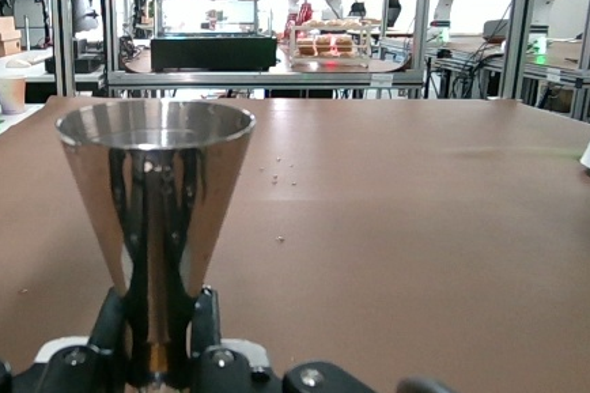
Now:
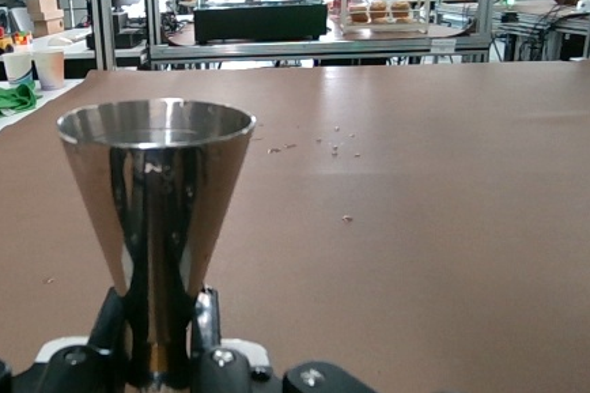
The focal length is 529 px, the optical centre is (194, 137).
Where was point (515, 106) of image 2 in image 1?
[436, 141]
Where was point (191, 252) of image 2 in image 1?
moved
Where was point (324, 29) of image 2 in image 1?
[273, 61]
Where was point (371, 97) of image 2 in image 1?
[314, 129]
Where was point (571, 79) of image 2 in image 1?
[486, 117]
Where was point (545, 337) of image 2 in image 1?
[429, 333]
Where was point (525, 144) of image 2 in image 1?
[438, 176]
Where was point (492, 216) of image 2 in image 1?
[403, 238]
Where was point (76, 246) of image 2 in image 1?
[48, 263]
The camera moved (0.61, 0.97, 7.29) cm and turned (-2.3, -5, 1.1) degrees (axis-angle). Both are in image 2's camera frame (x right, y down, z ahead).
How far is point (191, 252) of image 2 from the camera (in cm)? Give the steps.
Same point in image 1: it moved, so can't triangulate
Estimated depth ≈ 12.5 cm
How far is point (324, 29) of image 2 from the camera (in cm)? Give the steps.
Same point in image 1: (273, 61)
Lens distortion: small
Corrected for the turn = (273, 61) rotated by (2.3, 5, -1.1) degrees = (320, 36)
Disparity in y = 36 − 29 = 7 px, too small to triangulate
Estimated depth ≈ 196.2 cm
